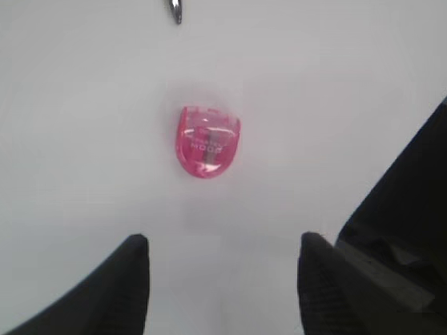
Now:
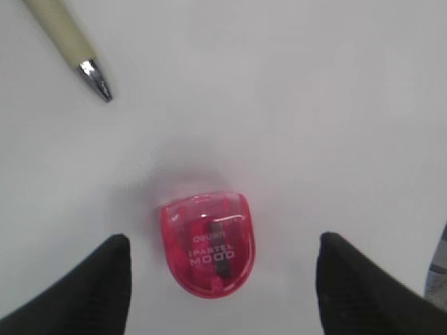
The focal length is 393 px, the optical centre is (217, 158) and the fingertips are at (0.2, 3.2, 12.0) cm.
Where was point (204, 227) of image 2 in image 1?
[207, 129]
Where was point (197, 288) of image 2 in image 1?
[189, 165]
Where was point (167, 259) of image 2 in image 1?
[176, 140]
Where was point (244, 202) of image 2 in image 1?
[239, 125]
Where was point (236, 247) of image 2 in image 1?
[224, 148]
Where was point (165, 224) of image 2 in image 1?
[183, 118]
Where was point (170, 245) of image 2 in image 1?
[181, 132]
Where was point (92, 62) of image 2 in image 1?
out of view
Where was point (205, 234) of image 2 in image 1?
[206, 133]
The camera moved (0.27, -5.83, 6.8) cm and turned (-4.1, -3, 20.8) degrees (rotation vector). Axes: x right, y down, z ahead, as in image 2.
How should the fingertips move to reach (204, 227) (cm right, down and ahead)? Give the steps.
Same point in image 1: (207, 129)
Lens distortion: small
Without the rotation = (207, 129) rotated by (4.1, 3, -20.8) degrees = (212, 103)
Shift in y = 103 − 227 = -124 px
Pixels from centre = 103 − 158 = -55 px
Depth = (focal length × move down − pixels from centre × move ahead) ÷ shift = (393 × (-5.83) − (-55) × 6.8) ÷ (-124) = (-2291.19 − (-374)) ÷ (-124) = -1917.19 ÷ (-124) = 15.5 cm
Right of the camera = (x − centre x) × depth ÷ focal length = (204 − 217) × 15.5 ÷ 393 = -0.5 cm
Down from the camera = (y − centre y) × depth ÷ focal length = (227 − 158) × 15.5 ÷ 393 = 2.7 cm
Offset = (right, down, depth) − fingertips = (-0.5, 2.7, 15.5) − (0.2, 3.2, 12.0) = (-0.7, -0.5, 3.5) cm
Would closing now pinch that exact spot? no
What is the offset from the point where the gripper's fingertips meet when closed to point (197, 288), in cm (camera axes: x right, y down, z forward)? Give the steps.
Same point in image 1: (189, 165)
Lens distortion: small
Without the rotation = (189, 165) rotated by (4.1, 3, -20.8) degrees = (208, 143)
Shift in y = 143 − 288 = -145 px
Pixels from centre = 143 − 158 = -15 px
Depth = (focal length × move down − pixels from centre × move ahead) ÷ shift = (393 × (-5.83) − (-15) × 6.8) ÷ (-145) = (-2291.19 − (-102)) ÷ (-145) = -2189.19 ÷ (-145) = 15.1 cm
Right of the camera = (x − centre x) × depth ÷ focal length = (197 − 217) × 15.1 ÷ 393 = -0.8 cm
Down from the camera = (y − centre y) × depth ÷ focal length = (288 − 158) × 15.1 ÷ 393 = 5.0 cm
Offset = (right, down, depth) − fingertips = (-0.8, 5.0, 15.1) − (0.2, 3.2, 12.0) = (-1.0, 1.8, 3.1) cm
Would closing now pinch that exact spot? no
